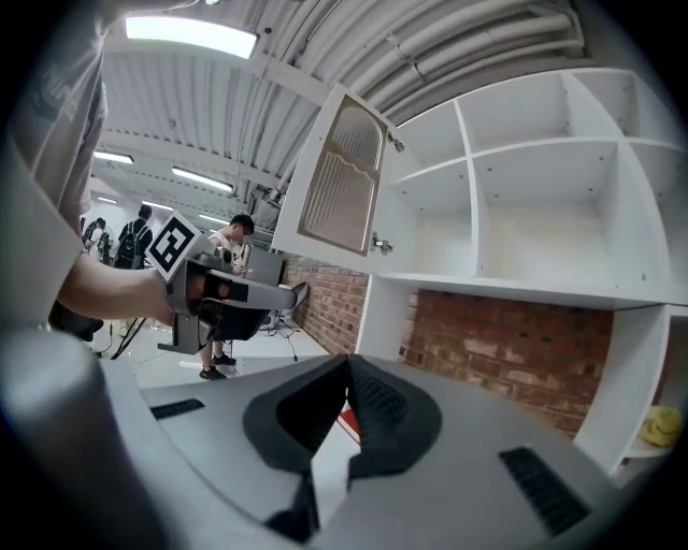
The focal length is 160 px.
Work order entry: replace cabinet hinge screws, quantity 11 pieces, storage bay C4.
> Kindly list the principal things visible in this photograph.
White shelving, brick-patterned wall, grippers, people, ceiling lights, yellow object
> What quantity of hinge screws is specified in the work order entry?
11 pieces
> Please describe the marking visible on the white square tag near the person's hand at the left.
The white tag bears a bold black square pattern resembling a fiducial marker.
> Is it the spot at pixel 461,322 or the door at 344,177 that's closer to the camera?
The door at 344,177 is nearer.
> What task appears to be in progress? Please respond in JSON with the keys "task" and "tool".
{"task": "operating hand-held grippers near an open white cabinet", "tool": "hand-held gripper"}
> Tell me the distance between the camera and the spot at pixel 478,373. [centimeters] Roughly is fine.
Roughly 41 cm.
